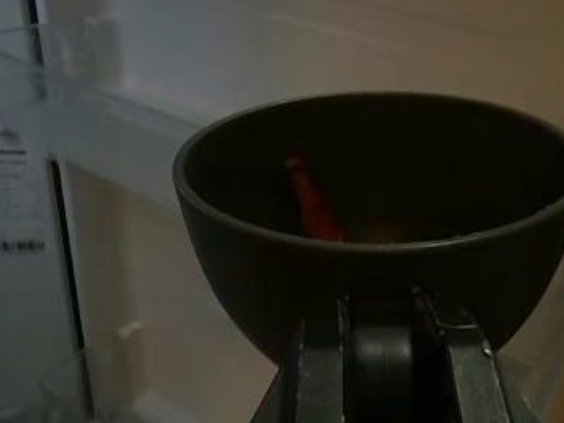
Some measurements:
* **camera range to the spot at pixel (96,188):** 23.9 in.
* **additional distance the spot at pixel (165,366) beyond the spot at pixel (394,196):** 19.6 in.
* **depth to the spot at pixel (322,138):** 7.4 in.
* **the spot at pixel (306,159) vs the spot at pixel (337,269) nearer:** The spot at pixel (337,269).
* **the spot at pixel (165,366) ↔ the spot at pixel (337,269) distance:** 24.0 in.
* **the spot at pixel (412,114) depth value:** 7.0 in.
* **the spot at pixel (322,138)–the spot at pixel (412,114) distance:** 1.0 in.
